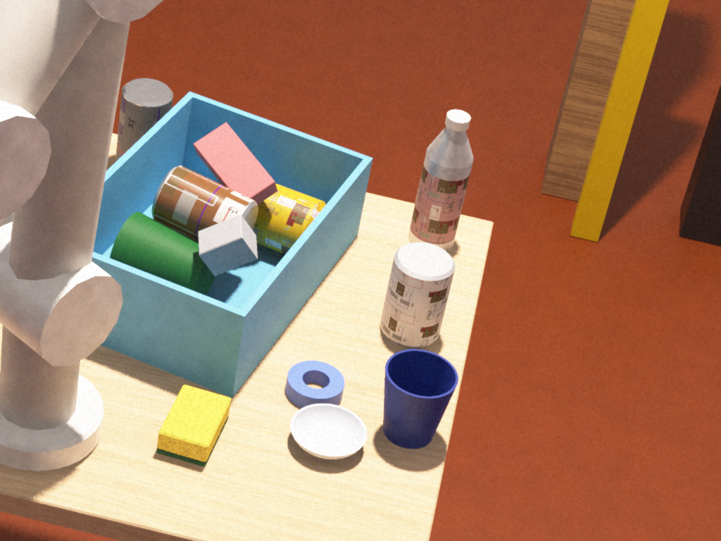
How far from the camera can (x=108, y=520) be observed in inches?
73.17

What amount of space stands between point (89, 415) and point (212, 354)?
16.5 centimetres

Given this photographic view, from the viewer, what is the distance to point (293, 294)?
2.13m

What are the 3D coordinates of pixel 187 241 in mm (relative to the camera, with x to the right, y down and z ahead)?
(-205, -34, 2116)

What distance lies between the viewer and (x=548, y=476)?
10.403ft

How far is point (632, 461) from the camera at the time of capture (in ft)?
10.63

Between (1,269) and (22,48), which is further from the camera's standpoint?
(1,269)

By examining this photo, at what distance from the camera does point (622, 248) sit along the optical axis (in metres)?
3.78

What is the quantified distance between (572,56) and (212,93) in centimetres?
95.5

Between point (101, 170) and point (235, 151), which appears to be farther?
point (235, 151)

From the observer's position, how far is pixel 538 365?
3.42 metres

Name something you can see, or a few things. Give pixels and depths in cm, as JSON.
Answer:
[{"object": "bottle", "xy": [443, 184], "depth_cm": 225.9}, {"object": "block", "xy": [227, 245], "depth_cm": 205.7}]

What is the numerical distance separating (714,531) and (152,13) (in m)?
1.91

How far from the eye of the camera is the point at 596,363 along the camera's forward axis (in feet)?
11.32

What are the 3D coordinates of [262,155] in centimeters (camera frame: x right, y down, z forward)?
(-12.6, -14.9, 231.2)

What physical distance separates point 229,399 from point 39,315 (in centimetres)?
29.8

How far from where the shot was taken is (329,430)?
201.3 centimetres
